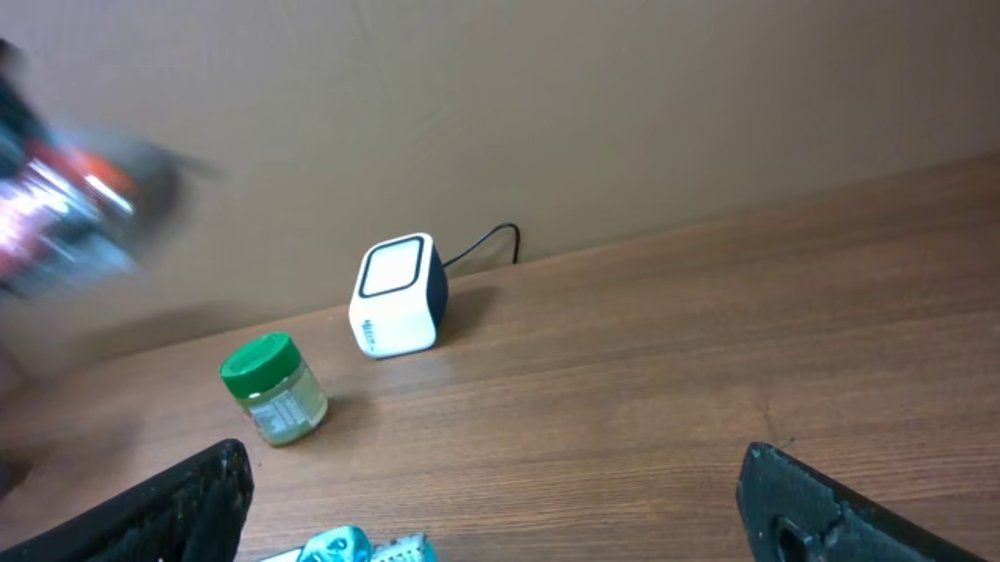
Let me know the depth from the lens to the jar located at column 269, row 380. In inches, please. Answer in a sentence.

The jar located at column 269, row 380 is at a depth of 16.8 in.

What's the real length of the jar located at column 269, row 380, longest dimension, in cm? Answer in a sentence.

Judging from the image, the jar located at column 269, row 380 is about 9.8 cm long.

